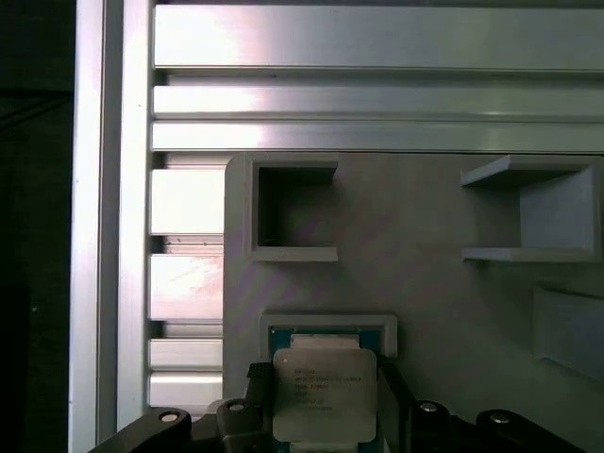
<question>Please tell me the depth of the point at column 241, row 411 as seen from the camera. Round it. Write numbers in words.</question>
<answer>eleven centimetres</answer>
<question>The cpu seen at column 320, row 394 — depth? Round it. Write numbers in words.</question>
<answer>fifteen centimetres</answer>
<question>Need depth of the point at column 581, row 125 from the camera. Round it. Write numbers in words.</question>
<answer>eighteen centimetres</answer>
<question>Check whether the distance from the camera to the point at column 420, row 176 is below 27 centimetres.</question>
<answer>yes</answer>
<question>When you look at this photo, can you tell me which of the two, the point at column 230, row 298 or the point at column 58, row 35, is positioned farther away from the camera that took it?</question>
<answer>the point at column 58, row 35</answer>
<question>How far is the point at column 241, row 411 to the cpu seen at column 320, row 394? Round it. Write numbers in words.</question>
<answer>five centimetres</answer>
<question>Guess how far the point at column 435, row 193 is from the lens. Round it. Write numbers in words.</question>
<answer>seventeen centimetres</answer>
